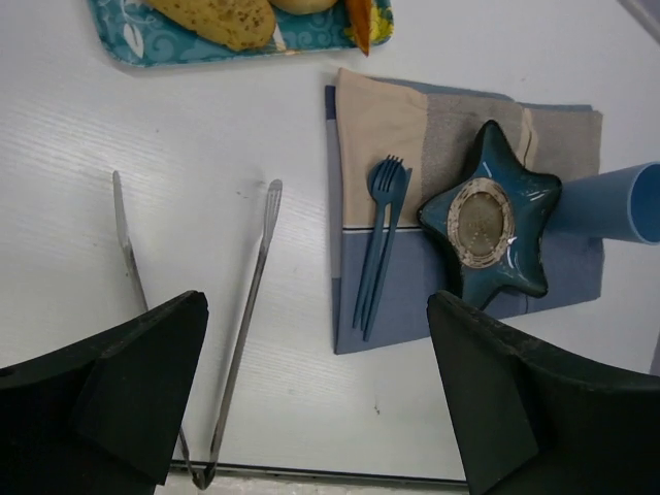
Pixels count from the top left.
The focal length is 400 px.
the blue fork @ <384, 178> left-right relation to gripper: right
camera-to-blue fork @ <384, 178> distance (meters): 0.407
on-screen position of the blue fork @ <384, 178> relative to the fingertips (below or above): above
